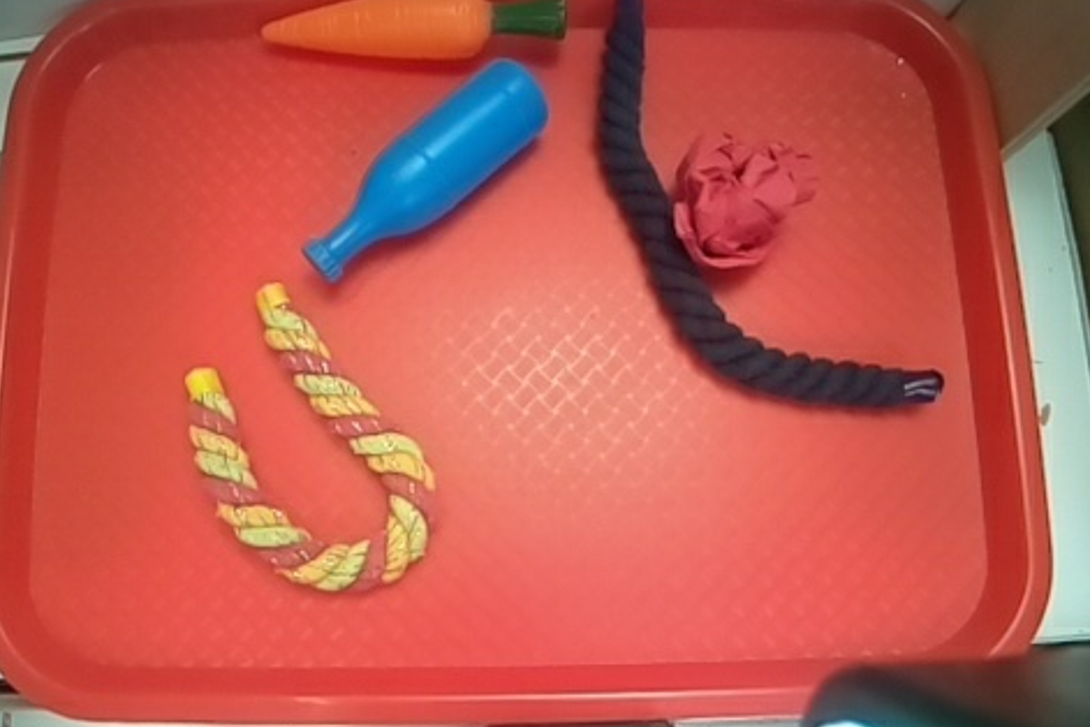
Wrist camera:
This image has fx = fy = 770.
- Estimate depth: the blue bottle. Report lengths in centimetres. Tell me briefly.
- Somewhere near 28.6 cm.
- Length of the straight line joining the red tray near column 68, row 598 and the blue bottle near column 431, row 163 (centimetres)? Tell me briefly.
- ~21.7 cm
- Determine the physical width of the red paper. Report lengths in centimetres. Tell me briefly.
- 4.8 cm wide.
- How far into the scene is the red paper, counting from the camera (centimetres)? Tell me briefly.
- Around 26.9 cm.
